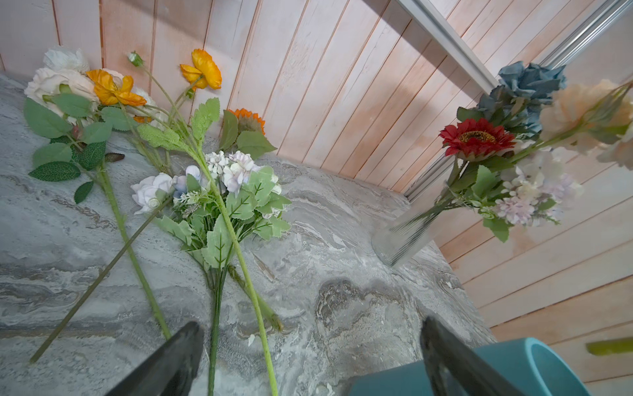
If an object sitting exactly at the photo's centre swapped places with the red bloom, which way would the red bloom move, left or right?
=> left
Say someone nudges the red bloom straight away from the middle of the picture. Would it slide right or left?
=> right
